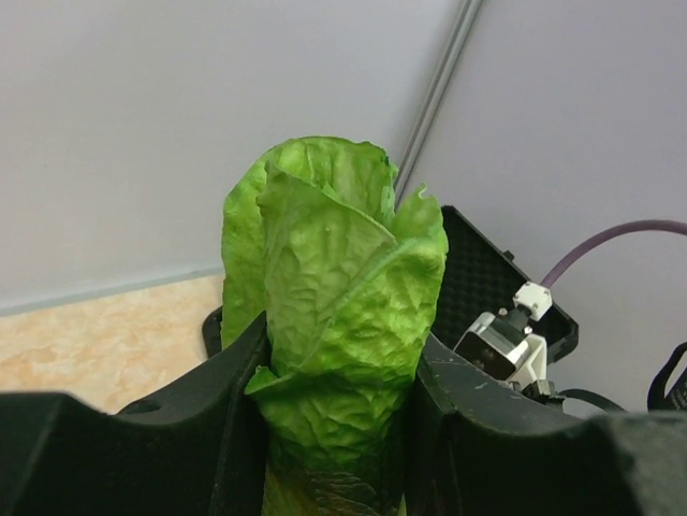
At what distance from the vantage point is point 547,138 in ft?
2.500

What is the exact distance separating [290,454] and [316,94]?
70.2cm

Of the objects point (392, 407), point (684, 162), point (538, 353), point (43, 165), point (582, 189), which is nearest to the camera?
point (392, 407)

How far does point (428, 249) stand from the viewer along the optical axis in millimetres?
87

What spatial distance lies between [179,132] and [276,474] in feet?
1.959

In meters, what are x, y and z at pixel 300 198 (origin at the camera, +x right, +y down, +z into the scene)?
(-0.010, -0.013, 0.102)

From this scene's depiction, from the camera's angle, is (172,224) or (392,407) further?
(172,224)

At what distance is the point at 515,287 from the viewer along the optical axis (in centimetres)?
69.0

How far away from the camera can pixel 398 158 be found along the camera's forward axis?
958mm

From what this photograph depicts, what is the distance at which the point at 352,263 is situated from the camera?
94mm

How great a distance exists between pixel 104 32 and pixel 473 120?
61.7cm

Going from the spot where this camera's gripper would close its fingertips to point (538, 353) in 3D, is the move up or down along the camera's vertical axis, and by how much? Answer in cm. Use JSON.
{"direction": "down", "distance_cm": 4.4}

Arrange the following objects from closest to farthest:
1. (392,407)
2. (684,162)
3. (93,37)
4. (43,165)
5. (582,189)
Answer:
(392,407)
(93,37)
(43,165)
(684,162)
(582,189)

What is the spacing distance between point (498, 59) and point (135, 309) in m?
0.717

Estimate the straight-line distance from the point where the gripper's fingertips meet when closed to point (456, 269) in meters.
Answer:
0.632

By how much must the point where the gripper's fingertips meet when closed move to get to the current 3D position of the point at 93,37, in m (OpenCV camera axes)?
(-0.268, -0.258, 0.344)

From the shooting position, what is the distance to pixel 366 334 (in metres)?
0.086

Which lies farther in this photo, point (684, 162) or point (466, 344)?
point (684, 162)

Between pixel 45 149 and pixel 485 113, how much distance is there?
690 mm

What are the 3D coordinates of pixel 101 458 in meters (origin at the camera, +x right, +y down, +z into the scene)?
(-0.021, 0.017, 0.039)

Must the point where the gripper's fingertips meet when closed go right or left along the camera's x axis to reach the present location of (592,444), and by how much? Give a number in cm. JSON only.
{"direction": "right", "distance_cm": 2.2}

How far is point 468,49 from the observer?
84.3 centimetres

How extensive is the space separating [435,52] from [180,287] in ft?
2.016

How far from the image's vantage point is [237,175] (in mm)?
724

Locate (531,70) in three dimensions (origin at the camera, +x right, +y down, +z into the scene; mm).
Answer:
(311, -309, 765)

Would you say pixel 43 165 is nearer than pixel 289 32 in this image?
Yes

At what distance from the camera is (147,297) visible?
0.679m
